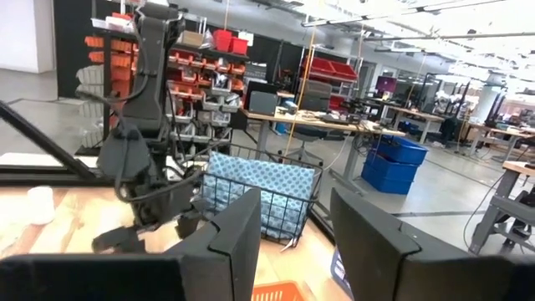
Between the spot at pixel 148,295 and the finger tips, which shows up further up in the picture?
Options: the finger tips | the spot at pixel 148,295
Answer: the finger tips
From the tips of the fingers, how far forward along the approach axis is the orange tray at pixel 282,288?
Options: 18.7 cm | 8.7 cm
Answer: 18.7 cm
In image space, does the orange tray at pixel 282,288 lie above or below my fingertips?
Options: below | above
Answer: below
